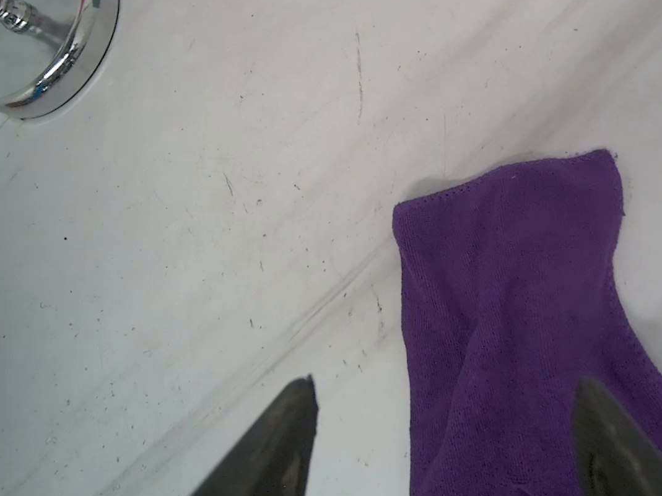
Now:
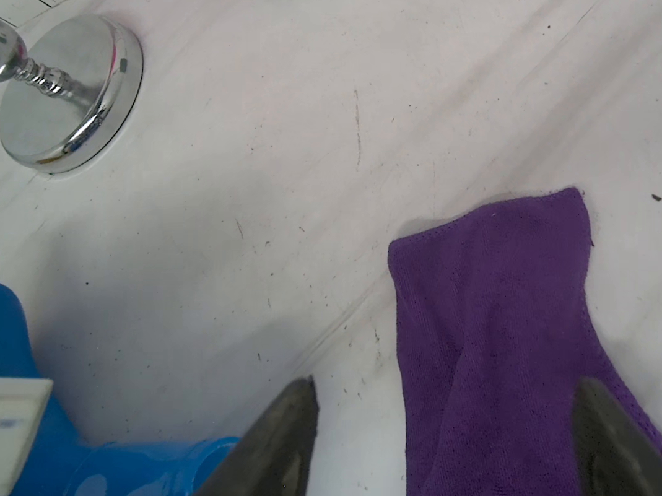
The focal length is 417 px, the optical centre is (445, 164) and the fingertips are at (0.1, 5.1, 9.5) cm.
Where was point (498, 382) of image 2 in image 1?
[515, 363]
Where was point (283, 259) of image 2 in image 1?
[277, 219]
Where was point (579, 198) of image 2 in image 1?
[611, 161]
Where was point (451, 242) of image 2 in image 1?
[463, 207]
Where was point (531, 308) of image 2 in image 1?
[554, 283]
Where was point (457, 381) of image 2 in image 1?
[469, 359]
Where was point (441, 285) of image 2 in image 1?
[452, 253]
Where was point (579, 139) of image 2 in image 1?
[612, 93]
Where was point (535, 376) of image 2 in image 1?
[556, 357]
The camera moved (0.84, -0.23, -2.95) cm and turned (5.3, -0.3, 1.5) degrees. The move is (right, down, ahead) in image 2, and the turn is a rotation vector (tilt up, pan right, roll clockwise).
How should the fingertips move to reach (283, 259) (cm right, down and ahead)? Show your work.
In image 1: (277, 219)
Lens distortion: small
Without the rotation = (277, 219) rotated by (-5.3, 0.3, -1.5) degrees = (279, 263)
Shift in x = 279 - 283 = -4 px, too small to triangulate
Depth ≈ 29.1 cm
Right of the camera ≈ -11.3 cm
Down from the camera ≈ 6.2 cm
Offset = (right, down, depth) - fingertips = (-11.3, 6.2, 29.1) - (0.1, 5.1, 9.5) = (-11.4, 1.1, 19.6) cm
If I closed now, would that point be between the fingertips? no
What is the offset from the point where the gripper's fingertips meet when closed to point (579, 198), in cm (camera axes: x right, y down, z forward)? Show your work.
In image 1: (611, 161)
Lens distortion: small
Without the rotation = (611, 161) rotated by (-5.3, 0.3, -1.5) degrees = (614, 195)
Shift in x = 614 - 579 = 35 px
Pixels from centre = 614 - 445 = 169 px
Depth = (focal length × move right - pixels from centre × move ahead) / shift = (417 × 0.84 - 169 × (-2.95)) / 35 = (350.28 - (-498.55)) / 35 = 848.83 / 35 = 24.3 cm
Right of the camera ≈ 7.9 cm
Down from the camera ≈ 1.8 cm
Offset = (right, down, depth) - fingertips = (7.9, 1.8, 24.3) - (0.1, 5.1, 9.5) = (7.8, -3.3, 14.8) cm
If I closed now, would that point be between the fingertips? no
